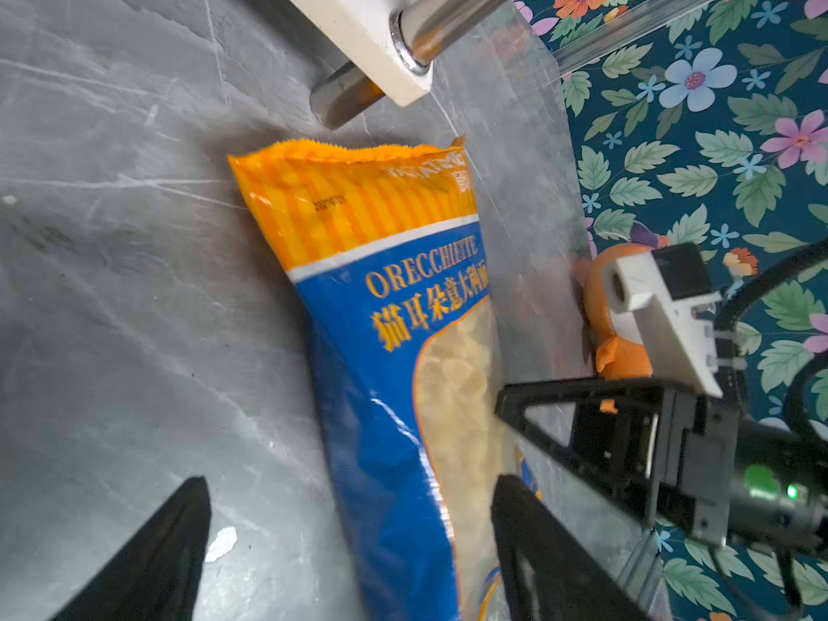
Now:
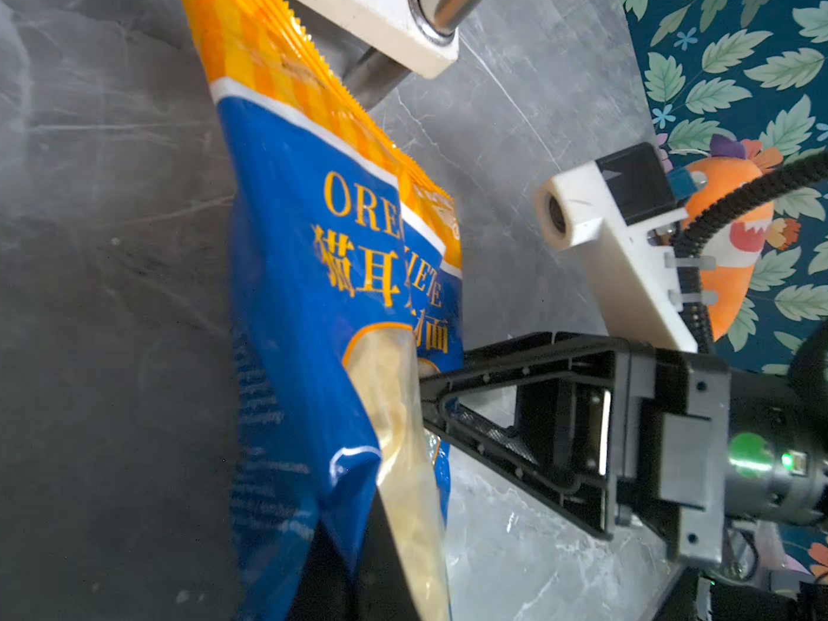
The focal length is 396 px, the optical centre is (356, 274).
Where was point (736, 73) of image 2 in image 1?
[651, 176]
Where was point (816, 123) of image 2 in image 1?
[710, 229]
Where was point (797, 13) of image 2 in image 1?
[698, 136]
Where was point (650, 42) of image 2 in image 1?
[584, 136]
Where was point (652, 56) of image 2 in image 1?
[584, 149]
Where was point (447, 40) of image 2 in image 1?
[422, 70]
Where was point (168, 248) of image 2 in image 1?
[79, 222]
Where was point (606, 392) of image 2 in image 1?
moved
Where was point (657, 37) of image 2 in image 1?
[590, 134]
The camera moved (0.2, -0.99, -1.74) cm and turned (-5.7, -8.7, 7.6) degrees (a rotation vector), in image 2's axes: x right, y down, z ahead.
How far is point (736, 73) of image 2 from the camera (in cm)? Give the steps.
Same point in image 1: (651, 176)
Lens distortion: small, but non-square pixels can throw off triangulation
Depth: about 55.8 cm
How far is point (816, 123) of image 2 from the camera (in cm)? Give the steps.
Same point in image 1: (710, 229)
Lens distortion: small, but non-square pixels can throw off triangulation
Depth: about 50.3 cm
